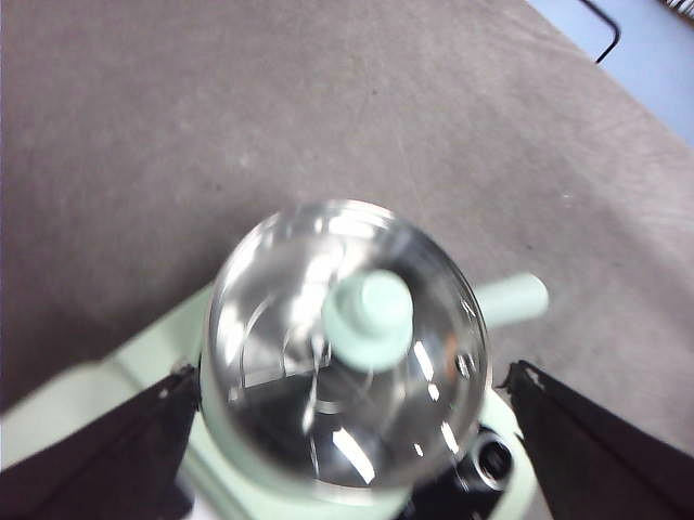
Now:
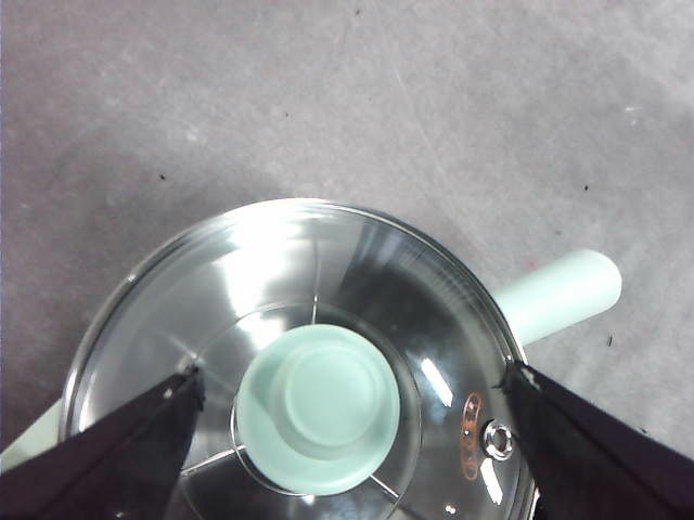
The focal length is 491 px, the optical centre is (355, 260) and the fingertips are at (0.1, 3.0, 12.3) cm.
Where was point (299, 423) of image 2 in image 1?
[371, 309]
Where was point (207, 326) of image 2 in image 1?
[286, 283]
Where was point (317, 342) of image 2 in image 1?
[377, 277]
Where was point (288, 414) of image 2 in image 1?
[364, 305]
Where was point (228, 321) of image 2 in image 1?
[298, 282]
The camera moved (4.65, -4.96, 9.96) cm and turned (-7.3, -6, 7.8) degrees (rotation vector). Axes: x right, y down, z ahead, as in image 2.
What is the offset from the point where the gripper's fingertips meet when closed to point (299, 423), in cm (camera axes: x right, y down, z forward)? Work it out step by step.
In image 1: (371, 309)
Lens distortion: small
With the camera's turn undone = (371, 309) rotated by (7.3, 6, -7.8) degrees = (425, 240)
Disparity in y = 240 - 423 = -183 px
Pixels from centre = 240 - 260 = -20 px
Depth = (focal length × move down - pixels from centre × move ahead) / disparity = (491 × (-4.96) - (-20) × 9.96) / (-183) = (-2435.36 - (-199.2)) / (-183) = -2236.16 / (-183) = 12.2 cm
Right of the camera = (x - centre x) × depth / focal length = (299 - 355) × 12.2 / 491 = -1.4 cm
Down from the camera = (y - centre y) × depth / focal length = (423 - 260) × 12.2 / 491 = 4.1 cm
Offset = (right, down, depth) - fingertips = (-1.4, 4.1, 12.2) - (0.1, 3.0, 12.3) = (-1.5, 1.1, -0.1) cm
Between the fingers? yes
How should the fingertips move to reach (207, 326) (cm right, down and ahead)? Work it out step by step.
In image 1: (286, 283)
Lens distortion: small
With the camera's turn undone = (286, 283) rotated by (7.3, 6, -7.8) degrees = (337, 226)
Disparity in x = 337 - 207 = 130 px
Pixels from centre = 337 - 355 = -18 px
Depth = (focal length × move right - pixels from centre × move ahead) / disparity = (491 × 4.65 - (-18) × 9.96) / 130 = (2283.15 - (-179.28)) / 130 = 2462.43 / 130 = 18.9 cm
Right of the camera = (x - centre x) × depth / focal length = (207 - 355) × 18.9 / 491 = -5.7 cm
Down from the camera = (y - centre y) × depth / focal length = (326 - 260) × 18.9 / 491 = 2.5 cm
Offset = (right, down, depth) - fingertips = (-5.7, 2.5, 18.9) - (0.1, 3.0, 12.3) = (-5.8, -0.5, 6.6) cm
Between the fingers? no
